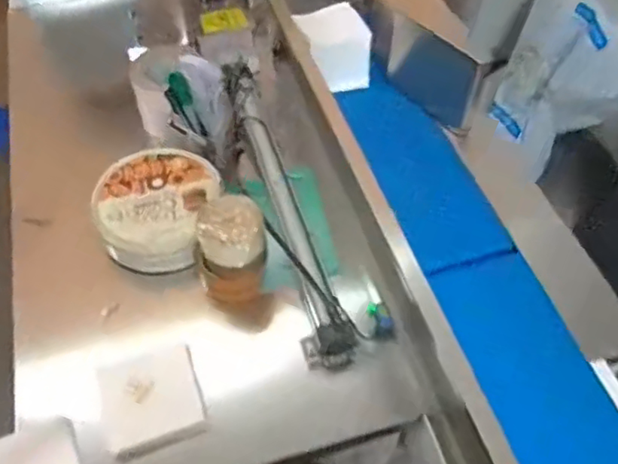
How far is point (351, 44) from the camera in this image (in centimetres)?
103.5

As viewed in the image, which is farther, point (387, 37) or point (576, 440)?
point (387, 37)

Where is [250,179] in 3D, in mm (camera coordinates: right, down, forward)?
(-97, -86, 974)

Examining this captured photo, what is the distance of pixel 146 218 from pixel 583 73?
136.4 centimetres

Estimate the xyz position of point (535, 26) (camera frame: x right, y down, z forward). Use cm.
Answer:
(65.7, -59.5, 173.5)

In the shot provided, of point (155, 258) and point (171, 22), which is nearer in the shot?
point (155, 258)

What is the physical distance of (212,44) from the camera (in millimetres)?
1117

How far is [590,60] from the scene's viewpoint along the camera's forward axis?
5.424 ft

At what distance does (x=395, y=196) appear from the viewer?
98.0cm

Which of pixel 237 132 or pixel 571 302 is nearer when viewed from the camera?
pixel 237 132

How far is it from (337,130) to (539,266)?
3.867ft

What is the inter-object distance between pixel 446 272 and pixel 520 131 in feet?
3.342

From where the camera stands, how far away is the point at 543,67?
1.694 metres

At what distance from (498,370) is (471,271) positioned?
149 millimetres

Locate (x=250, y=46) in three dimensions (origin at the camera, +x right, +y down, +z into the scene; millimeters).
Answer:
(-112, -353, 1128)

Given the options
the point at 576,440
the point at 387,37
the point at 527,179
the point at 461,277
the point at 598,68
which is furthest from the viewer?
the point at 527,179

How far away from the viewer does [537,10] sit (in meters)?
1.722

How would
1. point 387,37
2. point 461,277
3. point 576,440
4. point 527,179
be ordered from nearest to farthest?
point 576,440 → point 461,277 → point 387,37 → point 527,179

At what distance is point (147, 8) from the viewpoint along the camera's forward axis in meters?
1.066

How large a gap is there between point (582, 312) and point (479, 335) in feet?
2.950

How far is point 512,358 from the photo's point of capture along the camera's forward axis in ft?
2.789

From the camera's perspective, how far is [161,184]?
853 mm

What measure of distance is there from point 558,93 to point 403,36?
2.819 ft
